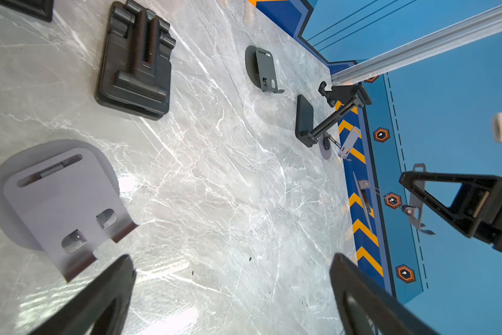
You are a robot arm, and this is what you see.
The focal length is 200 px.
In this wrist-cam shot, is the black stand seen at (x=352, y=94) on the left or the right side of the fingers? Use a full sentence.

Horizontally, the black stand seen at (x=352, y=94) is offset from the gripper to the right.

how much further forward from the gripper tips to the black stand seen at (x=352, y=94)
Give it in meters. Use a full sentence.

Looking down the gripper's axis, the fingertips are behind the black stand seen at (x=352, y=94) by 0.36m.

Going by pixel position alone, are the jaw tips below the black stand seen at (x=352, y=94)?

Yes.

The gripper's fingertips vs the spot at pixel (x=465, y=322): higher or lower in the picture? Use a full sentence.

The gripper's fingertips are higher in the picture.

